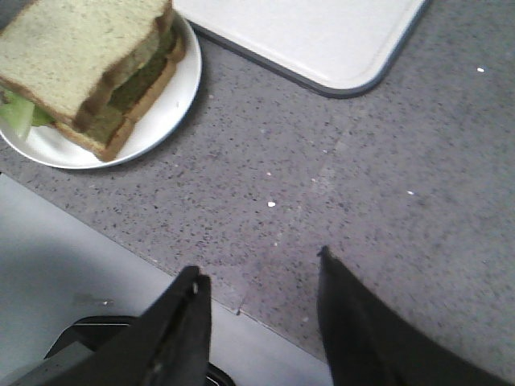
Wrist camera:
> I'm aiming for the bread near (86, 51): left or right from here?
left
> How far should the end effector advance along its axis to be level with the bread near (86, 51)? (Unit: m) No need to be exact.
0.21
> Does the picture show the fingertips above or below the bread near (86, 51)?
below
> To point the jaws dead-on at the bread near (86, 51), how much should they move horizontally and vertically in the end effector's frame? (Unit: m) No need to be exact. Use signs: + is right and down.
(-0.13, -0.06)
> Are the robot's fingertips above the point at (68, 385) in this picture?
yes
